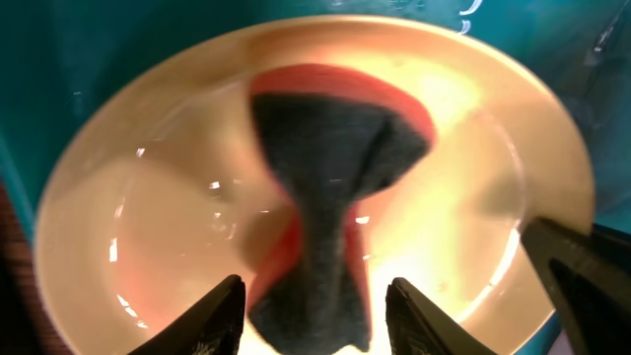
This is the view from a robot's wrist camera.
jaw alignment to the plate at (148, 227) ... left 6.0 centimetres, up 0.6 centimetres
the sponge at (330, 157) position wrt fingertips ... right 0.4 centimetres, up 4.3 centimetres, forward 0.1 centimetres
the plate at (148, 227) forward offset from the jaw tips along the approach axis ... 2.4 centimetres
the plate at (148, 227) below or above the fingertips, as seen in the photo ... above
